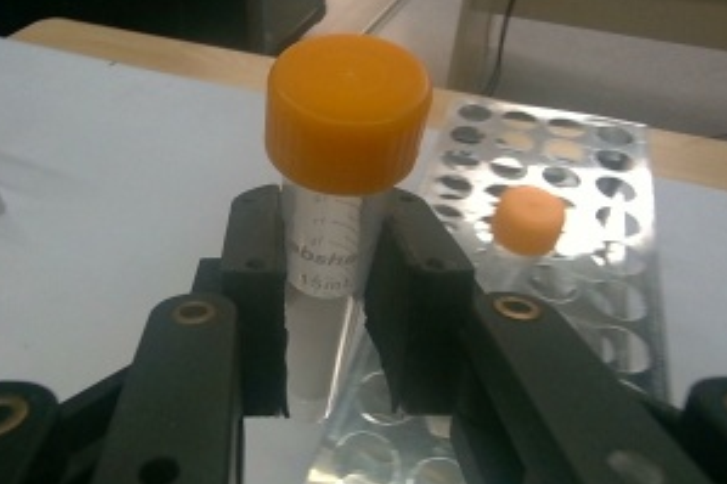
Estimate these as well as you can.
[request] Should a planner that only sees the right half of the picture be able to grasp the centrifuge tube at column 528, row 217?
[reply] Yes.
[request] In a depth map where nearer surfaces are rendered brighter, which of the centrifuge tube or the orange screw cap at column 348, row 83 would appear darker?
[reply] The centrifuge tube.
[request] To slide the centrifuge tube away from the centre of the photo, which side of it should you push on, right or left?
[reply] Left.
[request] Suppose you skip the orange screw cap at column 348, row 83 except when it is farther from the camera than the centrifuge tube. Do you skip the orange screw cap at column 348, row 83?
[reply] Yes.
